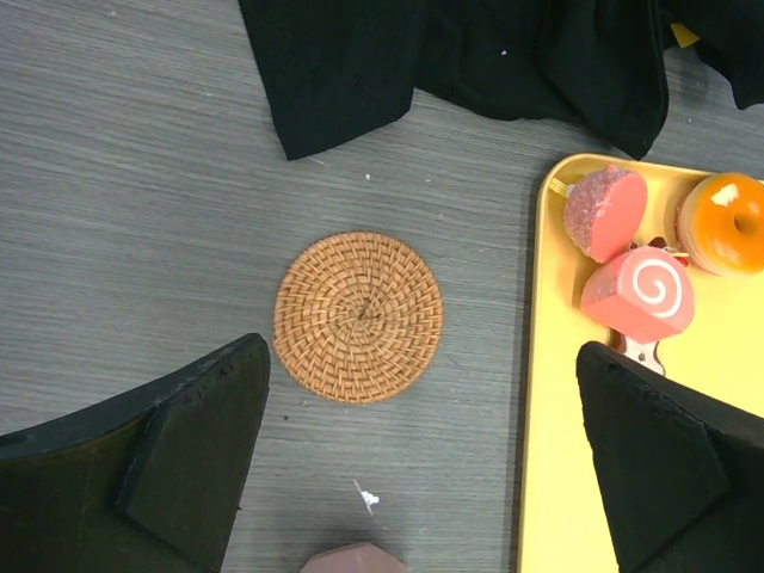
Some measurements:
Q: If the pink swirl roll at pixel (638, 299) must leave the photo by the nearest side, which way does it travel, left or right?
A: right
Q: Within the frame, could more equal-width items be lined up side by side to the left of the orange donut at pixel (732, 227) than to its right?
A: yes
